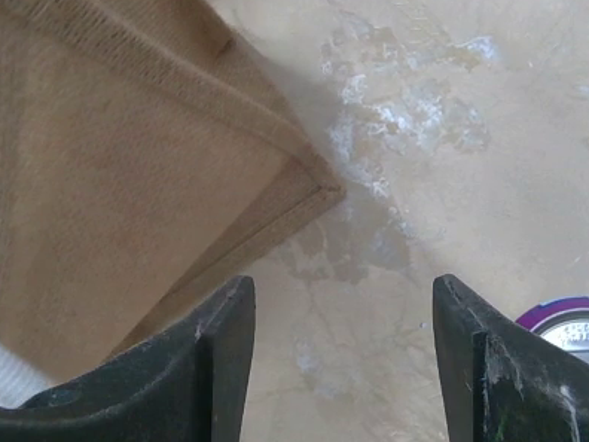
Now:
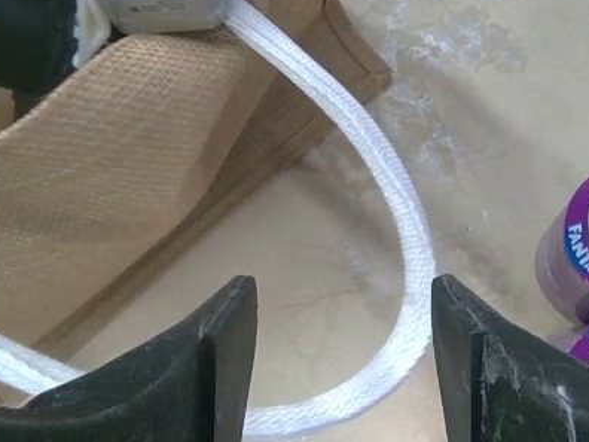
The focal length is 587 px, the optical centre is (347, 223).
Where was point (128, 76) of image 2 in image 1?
moved
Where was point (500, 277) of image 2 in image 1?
hidden
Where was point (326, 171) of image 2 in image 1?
[278, 258]
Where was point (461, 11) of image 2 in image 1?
[421, 83]
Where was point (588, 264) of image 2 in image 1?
hidden
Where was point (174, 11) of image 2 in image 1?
moved
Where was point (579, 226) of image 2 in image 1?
hidden
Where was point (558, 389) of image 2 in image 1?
on the gripper
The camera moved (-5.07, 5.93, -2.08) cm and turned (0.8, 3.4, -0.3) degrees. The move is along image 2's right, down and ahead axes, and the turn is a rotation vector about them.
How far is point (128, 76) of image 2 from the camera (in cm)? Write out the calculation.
Match in image 1: it moved, so can't triangulate
Depth ≈ 18.8 cm
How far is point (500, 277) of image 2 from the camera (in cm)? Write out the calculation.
Match in image 1: hidden, so can't triangulate
Depth ≈ 34.2 cm
